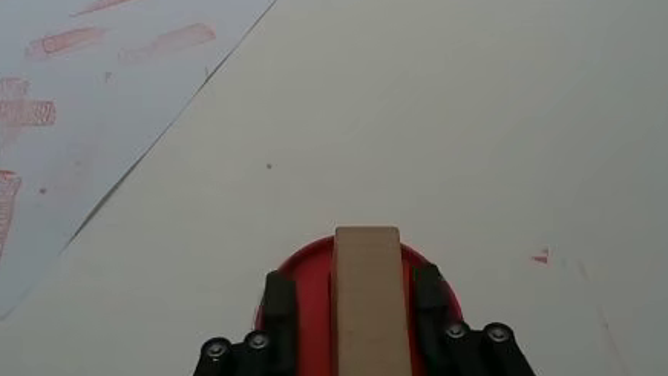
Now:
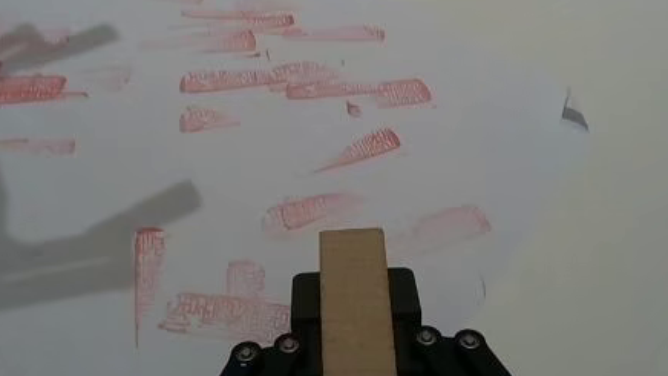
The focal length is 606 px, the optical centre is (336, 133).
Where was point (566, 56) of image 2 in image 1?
out of view
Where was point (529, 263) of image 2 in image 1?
[244, 55]
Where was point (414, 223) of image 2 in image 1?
[153, 40]
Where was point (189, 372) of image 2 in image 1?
out of view
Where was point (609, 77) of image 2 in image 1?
out of view
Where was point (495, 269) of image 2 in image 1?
[217, 61]
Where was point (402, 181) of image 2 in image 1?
[145, 16]
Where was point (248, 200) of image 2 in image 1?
[14, 39]
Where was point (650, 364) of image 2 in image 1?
[332, 104]
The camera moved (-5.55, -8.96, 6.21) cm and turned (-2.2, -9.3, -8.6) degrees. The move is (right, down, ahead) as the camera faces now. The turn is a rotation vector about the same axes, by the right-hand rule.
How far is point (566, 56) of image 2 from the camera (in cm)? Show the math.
In image 1: out of view, so can't triangulate
Depth by eye ≈ 25.4 cm
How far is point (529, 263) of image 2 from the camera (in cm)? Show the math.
In image 1: (244, 55)
Lens distortion: small
Without the rotation = (244, 55) rotated by (2.2, 9.3, 8.6) degrees = (357, 27)
Parallax in y = 27 - 263 = -236 px
Pixels from centre = 27 - 133 = -106 px
Depth = (focal length * move down - pixels from centre * move ahead) / parallax = (606 * (-8.96) - (-106) * 6.21) / (-236) = (-5429.76 - (-658.26)) / (-236) = -4771.5 / (-236) = 20.2 cm
